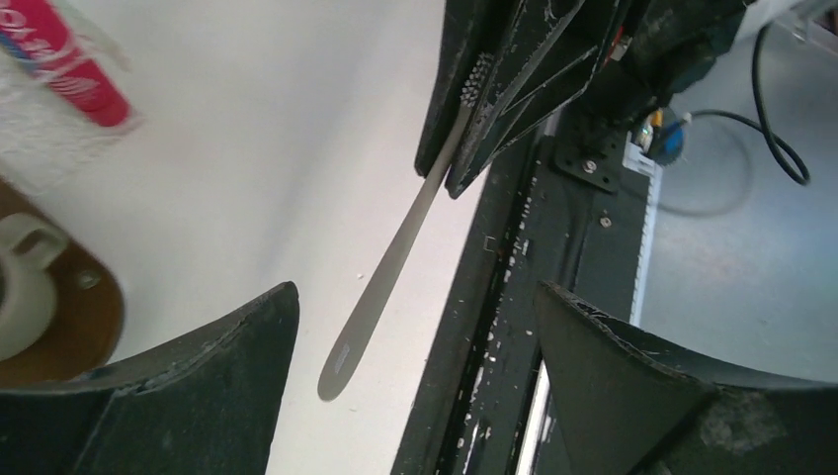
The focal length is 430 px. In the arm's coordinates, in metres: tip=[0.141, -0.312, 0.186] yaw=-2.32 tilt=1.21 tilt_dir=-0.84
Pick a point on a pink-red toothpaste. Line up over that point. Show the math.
Pink-red toothpaste: pixel (33, 27)
Going straight down, the gripper lands at: (361, 337)
Offset right in the picture ≈ -0.193 m
Offset up in the picture ≈ 0.150 m
Picture right, in the arm's axes = (cos(yaw), sin(yaw)) = (cos(-2.32), sin(-2.32)) = (-0.681, -0.732)
Picture up, in the arm's axes = (-sin(yaw), cos(yaw)) = (0.732, -0.681)
Move = offset right · picture right + offset up · picture up = -0.193 · (-0.681, -0.732) + 0.150 · (0.732, -0.681) = (0.241, 0.039) m
New position = tip + move = (0.141, -0.312) + (0.241, 0.039) = (0.382, -0.273) m
Distance to move = √(0.241² + 0.039²) = 0.244 m
Lined up before moving (within 0.02 m)? 0.244 ≥ 0.02, so no
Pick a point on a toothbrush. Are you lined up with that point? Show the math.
Toothbrush: pixel (353, 338)
Going straight down, the gripper lands at: (361, 337)
Offset right in the picture ≈ -0.016 m
Offset up in the picture ≈ -0.011 m
Picture right, in the arm's axes = (cos(yaw), sin(yaw)) = (cos(-2.32), sin(-2.32)) = (-0.681, -0.732)
Picture up, in the arm's axes = (-sin(yaw), cos(yaw)) = (0.732, -0.681)
Move = offset right · picture right + offset up · picture up = -0.016 · (-0.681, -0.732) + (-0.011) · (0.732, -0.681) = (0.003, 0.019) m
New position = tip + move = (0.141, -0.312) + (0.003, 0.019) = (0.144, -0.293) m
Distance to move = √(0.003² + 0.019²) = 0.019 m
Lined up (within 0.02 m)? 0.019 < 0.02, so yes
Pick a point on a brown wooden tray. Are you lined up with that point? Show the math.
Brown wooden tray: pixel (74, 348)
Going straight down, the gripper lands at: (361, 337)
Offset right in the picture ≈ -0.170 m
Offset up in the picture ≈ -0.012 m
Picture right, in the arm's axes = (cos(yaw), sin(yaw)) = (cos(-2.32), sin(-2.32)) = (-0.681, -0.732)
Picture up, in the arm's axes = (-sin(yaw), cos(yaw)) = (0.732, -0.681)
Move = offset right · picture right + offset up · picture up = -0.170 · (-0.681, -0.732) + (-0.012) · (0.732, -0.681) = (0.107, 0.133) m
New position = tip + move = (0.141, -0.312) + (0.107, 0.133) = (0.248, -0.179) m
Distance to move = √(0.107² + 0.133²) = 0.171 m
Lined up (within 0.02 m)? 0.171 ≥ 0.02, so no
